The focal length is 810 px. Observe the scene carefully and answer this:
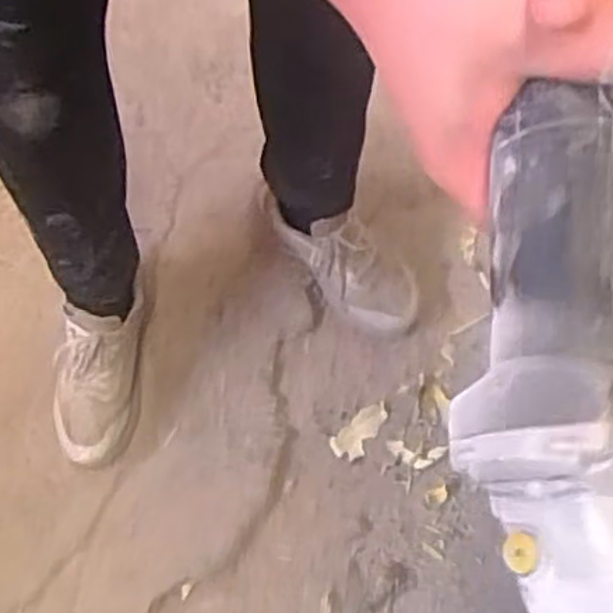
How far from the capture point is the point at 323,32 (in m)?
0.933

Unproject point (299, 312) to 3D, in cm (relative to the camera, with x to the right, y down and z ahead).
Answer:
(-1.0, 1.2, 116.4)

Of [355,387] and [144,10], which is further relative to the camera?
[144,10]

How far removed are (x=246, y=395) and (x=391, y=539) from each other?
0.900 feet

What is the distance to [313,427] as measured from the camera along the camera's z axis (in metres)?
1.085

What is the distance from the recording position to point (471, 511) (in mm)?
1025

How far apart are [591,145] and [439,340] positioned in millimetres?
867

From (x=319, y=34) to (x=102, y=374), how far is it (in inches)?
18.02

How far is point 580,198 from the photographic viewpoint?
287mm

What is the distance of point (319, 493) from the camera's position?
104.6cm

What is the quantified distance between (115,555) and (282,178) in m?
0.520

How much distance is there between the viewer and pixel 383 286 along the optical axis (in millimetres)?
1113

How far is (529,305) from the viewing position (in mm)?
284

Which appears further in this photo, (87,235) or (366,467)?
(366,467)

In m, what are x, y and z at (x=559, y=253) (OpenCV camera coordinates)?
(0.084, -0.016, 0.285)

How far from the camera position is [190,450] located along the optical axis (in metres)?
1.060

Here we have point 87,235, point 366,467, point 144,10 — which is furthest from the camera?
point 144,10

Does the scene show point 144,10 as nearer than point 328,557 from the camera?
No

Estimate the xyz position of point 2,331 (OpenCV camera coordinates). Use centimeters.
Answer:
(-42.5, 3.7, 114.1)

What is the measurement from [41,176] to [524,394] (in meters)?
0.696

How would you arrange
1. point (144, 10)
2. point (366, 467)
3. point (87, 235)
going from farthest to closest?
1. point (144, 10)
2. point (366, 467)
3. point (87, 235)

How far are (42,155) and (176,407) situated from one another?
0.383 metres

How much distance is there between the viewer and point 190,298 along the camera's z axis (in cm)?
117.0
